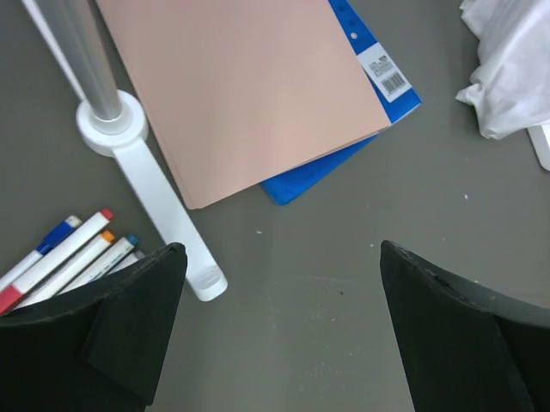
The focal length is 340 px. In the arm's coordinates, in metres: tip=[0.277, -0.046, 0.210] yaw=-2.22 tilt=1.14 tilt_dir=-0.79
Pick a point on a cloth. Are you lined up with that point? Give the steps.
Cloth: at (509, 92)
Going straight down, the gripper lands at: (226, 273)
Error right in the image ≈ 0.326 m
Error up in the image ≈ 0.219 m
Image right, in the arm's axes = (cos(yaw), sin(yaw)) = (cos(-2.22), sin(-2.22)) = (-0.605, -0.797)
Image up, in the arm's axes = (-sin(yaw), cos(yaw)) = (0.797, -0.605)
Move = error right · image right + error up · image up = 0.326 · (-0.605, -0.797) + 0.219 · (0.797, -0.605) = (-0.023, -0.392) m
Goal = tip + move = (0.277, -0.046) + (-0.023, -0.392) = (0.254, -0.438) m
Length of the move = √((-0.023)² + (-0.392)²) = 0.393 m
Lined up (within 0.02 m)? 0.393 ≥ 0.02, so no
